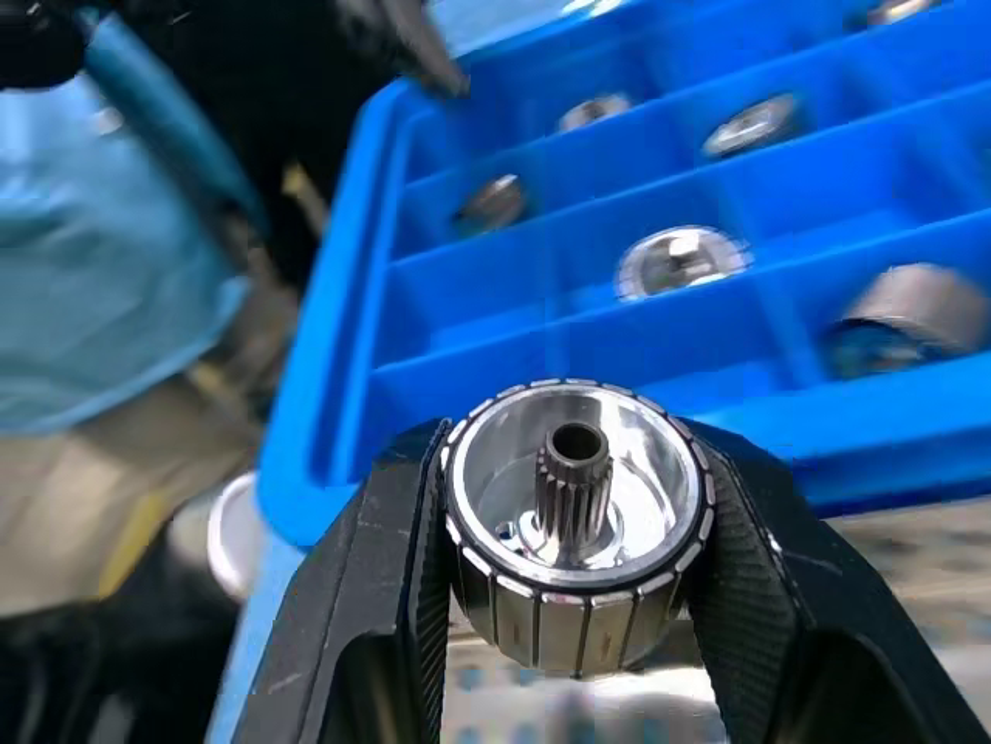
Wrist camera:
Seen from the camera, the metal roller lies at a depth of 7.8 cm.
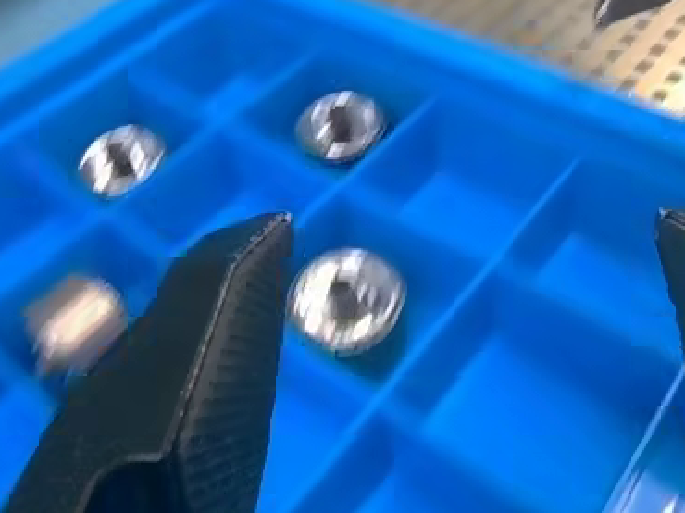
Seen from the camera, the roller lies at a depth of 21.4 cm.
